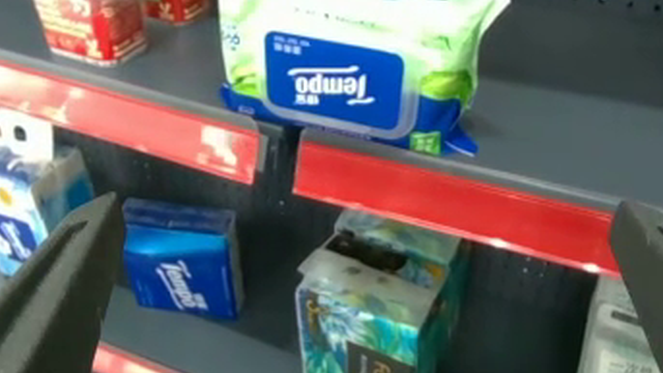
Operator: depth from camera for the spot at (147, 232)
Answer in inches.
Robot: 28.7
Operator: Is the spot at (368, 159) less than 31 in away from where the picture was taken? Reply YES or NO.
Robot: YES
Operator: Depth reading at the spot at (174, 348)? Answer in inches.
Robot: 29.3
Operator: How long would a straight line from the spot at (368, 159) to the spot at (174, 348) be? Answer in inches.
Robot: 16.8
